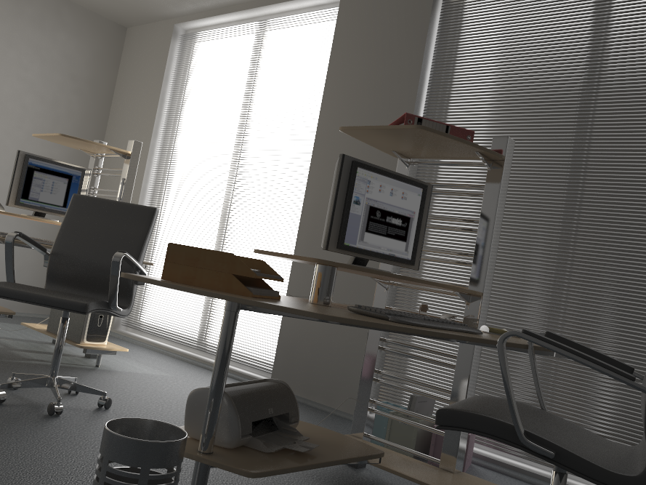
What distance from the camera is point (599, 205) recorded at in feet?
11.1

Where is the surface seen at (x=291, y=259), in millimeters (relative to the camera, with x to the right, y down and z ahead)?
(-117, 61, 2346)

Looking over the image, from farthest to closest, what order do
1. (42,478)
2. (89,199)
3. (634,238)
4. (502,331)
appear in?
(89,199) → (634,238) → (502,331) → (42,478)

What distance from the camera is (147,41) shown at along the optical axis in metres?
6.21

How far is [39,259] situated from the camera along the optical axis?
19.8 feet

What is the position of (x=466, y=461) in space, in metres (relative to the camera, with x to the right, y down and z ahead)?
(0.71, 1.09, 3.26)

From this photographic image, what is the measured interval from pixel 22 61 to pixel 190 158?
1781mm

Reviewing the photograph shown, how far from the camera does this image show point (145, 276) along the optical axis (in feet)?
6.47

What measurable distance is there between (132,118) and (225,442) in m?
4.88

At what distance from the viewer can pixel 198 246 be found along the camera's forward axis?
217 inches

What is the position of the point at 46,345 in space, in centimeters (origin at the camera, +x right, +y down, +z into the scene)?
(-202, 75, 467)

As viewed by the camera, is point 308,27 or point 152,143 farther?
point 152,143

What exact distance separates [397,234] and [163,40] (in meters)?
4.28

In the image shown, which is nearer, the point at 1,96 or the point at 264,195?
the point at 264,195

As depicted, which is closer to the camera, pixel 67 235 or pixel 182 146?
pixel 67 235

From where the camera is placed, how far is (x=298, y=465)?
73.8 inches

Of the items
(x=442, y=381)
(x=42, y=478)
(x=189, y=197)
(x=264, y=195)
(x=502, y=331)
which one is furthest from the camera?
(x=189, y=197)

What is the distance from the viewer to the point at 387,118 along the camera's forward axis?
4253mm

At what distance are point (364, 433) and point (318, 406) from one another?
4.09ft

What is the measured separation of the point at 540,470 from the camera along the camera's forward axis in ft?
11.1

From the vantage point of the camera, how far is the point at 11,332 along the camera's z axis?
493cm

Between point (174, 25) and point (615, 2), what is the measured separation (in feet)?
12.9

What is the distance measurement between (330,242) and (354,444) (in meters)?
0.73
